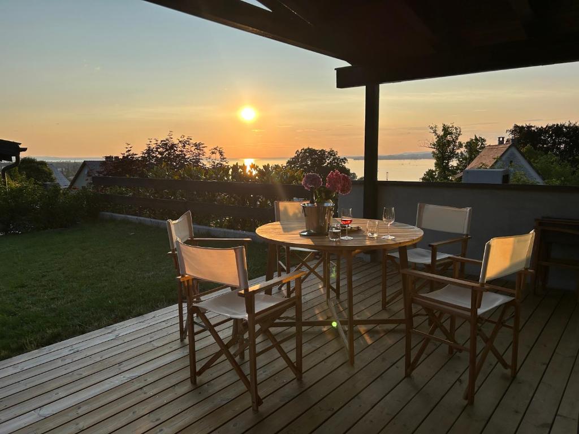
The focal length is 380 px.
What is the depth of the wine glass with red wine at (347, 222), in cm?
302.1
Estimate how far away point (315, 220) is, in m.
2.938
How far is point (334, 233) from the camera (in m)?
2.721
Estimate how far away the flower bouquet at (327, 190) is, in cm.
283.6
